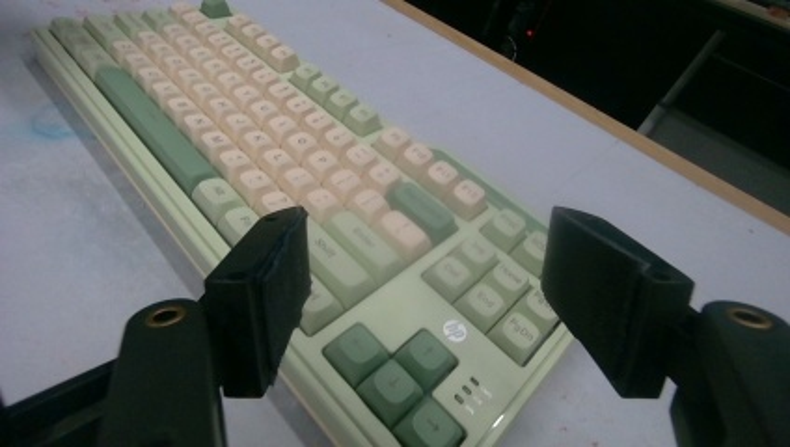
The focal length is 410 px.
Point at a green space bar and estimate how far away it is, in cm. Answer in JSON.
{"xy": [172, 148], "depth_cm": 20.4}
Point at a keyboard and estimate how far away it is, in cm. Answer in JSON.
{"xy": [239, 135], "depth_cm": 22.4}
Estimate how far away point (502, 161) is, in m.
0.322
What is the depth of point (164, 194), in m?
0.193
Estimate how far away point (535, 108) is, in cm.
40.5
